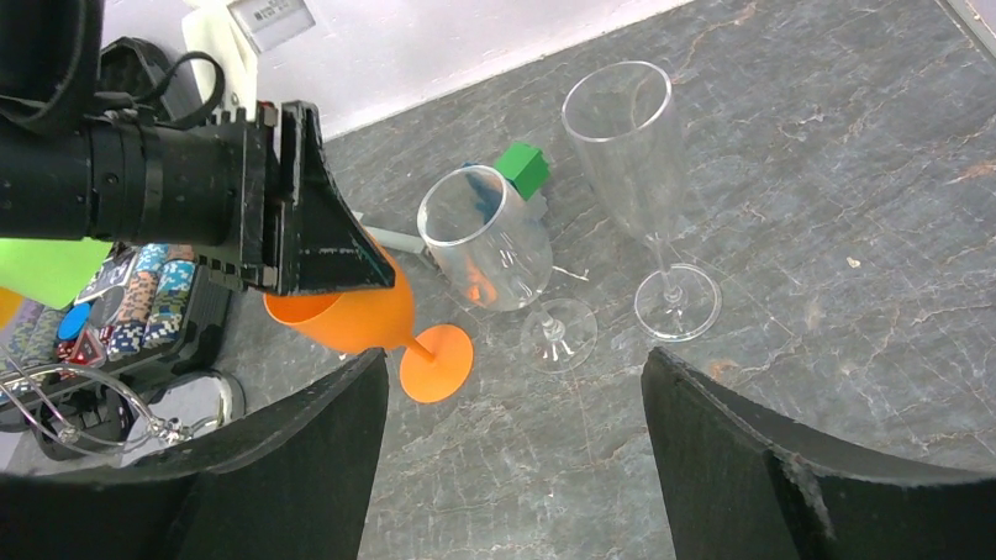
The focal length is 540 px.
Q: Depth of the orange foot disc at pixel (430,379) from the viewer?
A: 47.2 centimetres
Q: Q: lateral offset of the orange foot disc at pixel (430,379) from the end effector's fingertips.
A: left 7.9 centimetres
